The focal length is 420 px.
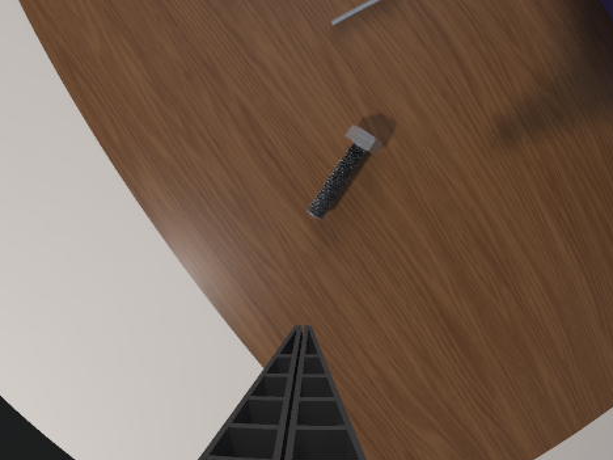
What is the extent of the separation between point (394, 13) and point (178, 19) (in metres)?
0.140

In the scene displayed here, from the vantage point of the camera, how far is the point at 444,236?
0.869 feet

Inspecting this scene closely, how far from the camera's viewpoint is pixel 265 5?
0.802 ft

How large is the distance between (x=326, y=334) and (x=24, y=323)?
0.265 m

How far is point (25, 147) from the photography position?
0.279 metres

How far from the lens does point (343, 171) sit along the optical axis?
0.248 metres

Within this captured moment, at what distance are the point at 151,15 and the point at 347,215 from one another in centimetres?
19.1

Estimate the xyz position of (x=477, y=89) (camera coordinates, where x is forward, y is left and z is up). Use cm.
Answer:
(24.3, -10.7, 9.0)

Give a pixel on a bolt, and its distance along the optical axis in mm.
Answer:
(341, 172), 248 mm

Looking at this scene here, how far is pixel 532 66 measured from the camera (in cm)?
23.6

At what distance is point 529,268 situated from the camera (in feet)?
0.865

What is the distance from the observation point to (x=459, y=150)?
25.3 cm

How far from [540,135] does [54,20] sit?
0.358 m

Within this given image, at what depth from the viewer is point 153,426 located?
0.320m

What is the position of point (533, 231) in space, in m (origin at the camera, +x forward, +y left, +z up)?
(0.258, -0.153, 0.000)
